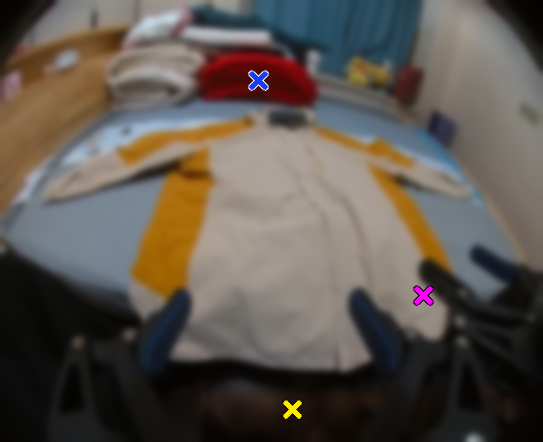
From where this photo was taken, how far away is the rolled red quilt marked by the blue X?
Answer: Roughly 0.774m
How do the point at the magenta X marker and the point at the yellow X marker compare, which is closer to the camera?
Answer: The point at the magenta X marker
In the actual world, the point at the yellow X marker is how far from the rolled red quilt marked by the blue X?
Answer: Roughly 1.228m
